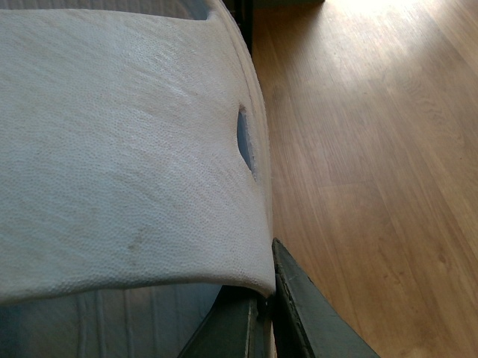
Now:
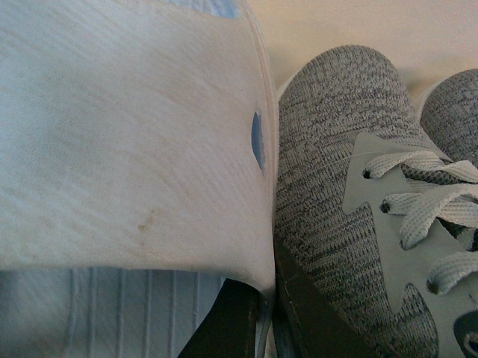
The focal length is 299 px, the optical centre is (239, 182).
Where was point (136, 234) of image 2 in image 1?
moved
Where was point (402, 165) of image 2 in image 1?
out of view
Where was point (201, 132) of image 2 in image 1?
moved
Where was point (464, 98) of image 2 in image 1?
out of view
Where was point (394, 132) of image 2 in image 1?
out of view
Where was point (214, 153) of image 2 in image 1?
moved
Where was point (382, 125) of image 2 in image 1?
out of view
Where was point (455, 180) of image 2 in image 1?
out of view
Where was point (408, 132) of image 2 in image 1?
out of view
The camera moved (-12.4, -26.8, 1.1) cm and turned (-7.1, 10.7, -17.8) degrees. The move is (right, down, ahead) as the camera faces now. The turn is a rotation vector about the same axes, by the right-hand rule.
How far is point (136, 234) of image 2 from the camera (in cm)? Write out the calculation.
Match in image 1: it moved, so can't triangulate
Depth by eye ≈ 5.6 cm
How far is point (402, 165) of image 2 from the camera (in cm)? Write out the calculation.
Match in image 1: out of view, so can't triangulate
Depth by eye ≈ 10.2 cm
